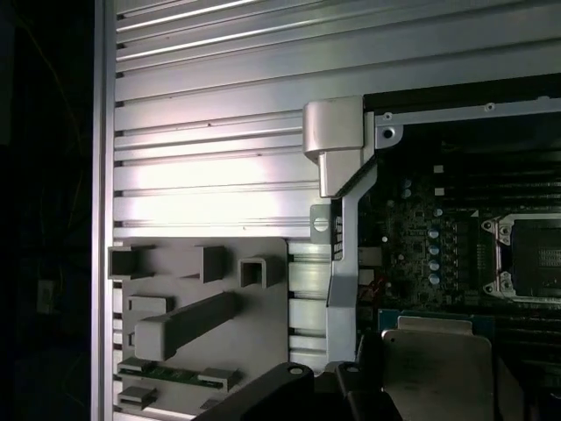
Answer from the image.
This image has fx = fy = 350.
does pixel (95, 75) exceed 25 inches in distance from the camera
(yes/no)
no
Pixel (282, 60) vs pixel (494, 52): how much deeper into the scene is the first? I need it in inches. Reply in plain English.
Relative to pixel (494, 52), pixel (282, 60) is further back by 2.4 inches.
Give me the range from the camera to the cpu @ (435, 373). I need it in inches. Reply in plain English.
The distance between the lens and the cpu @ (435, 373) is 4.5 inches.
